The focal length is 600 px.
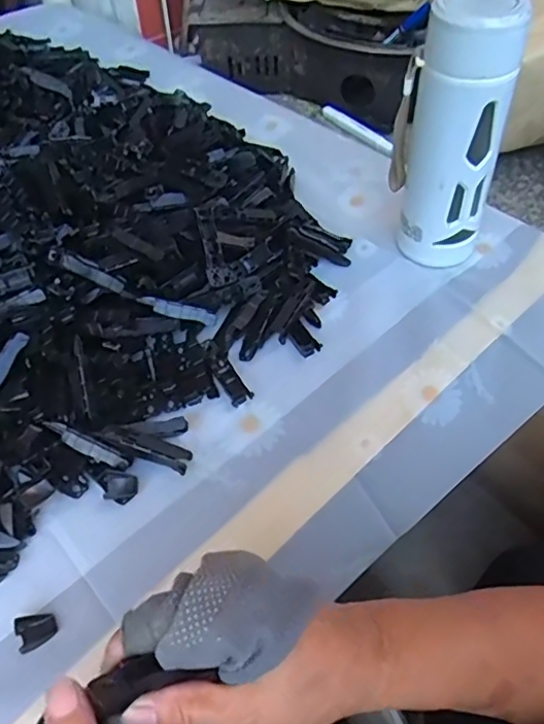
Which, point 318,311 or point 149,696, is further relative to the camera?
point 318,311

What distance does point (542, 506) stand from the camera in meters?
0.867

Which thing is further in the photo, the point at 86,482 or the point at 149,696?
the point at 86,482

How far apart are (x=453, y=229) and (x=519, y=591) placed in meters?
0.303

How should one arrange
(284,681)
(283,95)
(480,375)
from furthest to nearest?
(283,95), (480,375), (284,681)

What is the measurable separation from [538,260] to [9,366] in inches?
17.69

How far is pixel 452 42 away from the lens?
406 millimetres

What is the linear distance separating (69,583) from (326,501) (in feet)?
0.575

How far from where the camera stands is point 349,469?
1.394ft

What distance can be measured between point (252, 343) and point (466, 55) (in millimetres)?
256

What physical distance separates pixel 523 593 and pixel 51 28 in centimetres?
98.3

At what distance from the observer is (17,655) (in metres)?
0.357

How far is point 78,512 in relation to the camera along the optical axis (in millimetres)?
415

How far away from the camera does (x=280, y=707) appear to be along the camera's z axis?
0.874ft

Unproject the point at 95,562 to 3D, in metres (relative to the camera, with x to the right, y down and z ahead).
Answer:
(-0.116, 0.132, 0.394)

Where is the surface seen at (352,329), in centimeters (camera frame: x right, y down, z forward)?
(6.8, -2.8, 50.1)

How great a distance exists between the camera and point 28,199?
48.6 cm

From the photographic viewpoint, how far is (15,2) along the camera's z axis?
113.4 centimetres

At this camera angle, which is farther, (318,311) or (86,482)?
(318,311)

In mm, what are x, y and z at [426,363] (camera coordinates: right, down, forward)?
(123, 1, 472)

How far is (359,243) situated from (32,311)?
29.2cm

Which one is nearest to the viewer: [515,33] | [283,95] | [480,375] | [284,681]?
[284,681]

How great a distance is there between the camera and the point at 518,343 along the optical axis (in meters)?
0.487
